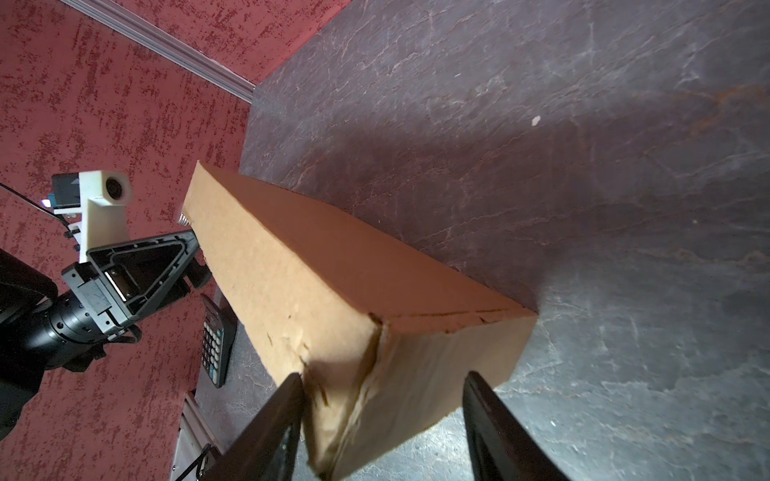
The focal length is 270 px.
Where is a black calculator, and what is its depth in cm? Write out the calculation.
Pixel: (220, 326)
Endpoints: (218, 307), (220, 387)
Span in the image = sqrt((220 - 218)**2 + (387 - 307)**2) = 80 px
Physical span ~ 13.9 cm
Distance = focal length * physical span / span in the image = 270 * 13.9 / 80 = 46.9 cm
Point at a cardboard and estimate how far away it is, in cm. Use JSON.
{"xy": [357, 313], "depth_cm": 8.2}
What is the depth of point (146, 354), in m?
0.592
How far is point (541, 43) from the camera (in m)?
0.220
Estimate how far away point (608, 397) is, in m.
0.157
